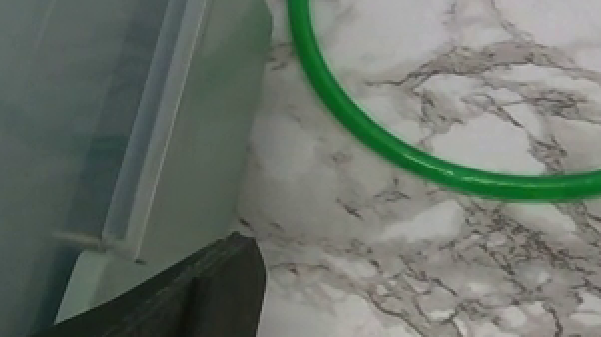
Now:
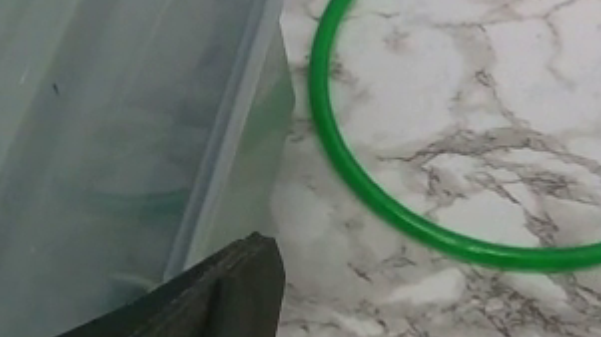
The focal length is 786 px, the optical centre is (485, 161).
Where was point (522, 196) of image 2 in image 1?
[525, 118]
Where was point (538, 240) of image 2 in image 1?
[543, 166]
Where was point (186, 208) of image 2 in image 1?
[126, 157]
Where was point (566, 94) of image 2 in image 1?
[573, 0]
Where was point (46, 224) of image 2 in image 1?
out of view
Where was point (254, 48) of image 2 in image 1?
out of view
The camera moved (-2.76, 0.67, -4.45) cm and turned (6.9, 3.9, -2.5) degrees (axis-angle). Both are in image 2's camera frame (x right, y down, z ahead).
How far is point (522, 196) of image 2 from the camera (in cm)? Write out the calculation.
Match in image 1: (525, 118)
Lens distortion: small
Corrected for the turn = (525, 118) rotated by (-6.9, -3.9, 2.5) degrees = (471, 213)
Shift in x = 471 − 522 = -51 px
Pixels from centre = 471 − 485 = -14 px
Depth = (focal length × move right − pixels from centre × move ahead) / shift = (786 × (-2.76) − (-14) × (-4.45)) / (-51) = (-2169.36 − 62.3) / (-51) = -2231.66 / (-51) = 43.8 cm
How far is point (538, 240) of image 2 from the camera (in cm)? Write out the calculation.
Match in image 1: (543, 166)
Lens distortion: small
Corrected for the turn = (543, 166) rotated by (-6.9, -3.9, 2.5) degrees = (487, 262)
Shift in x = 487 − 538 = -51 px
Pixels from centre = 487 − 485 = 2 px
Depth = (focal length × move right − pixels from centre × move ahead) / shift = (786 × (-2.76) − 2 × (-4.45)) / (-51) = (-2169.36 − (-8.9)) / (-51) = -2160.46 / (-51) = 42.4 cm
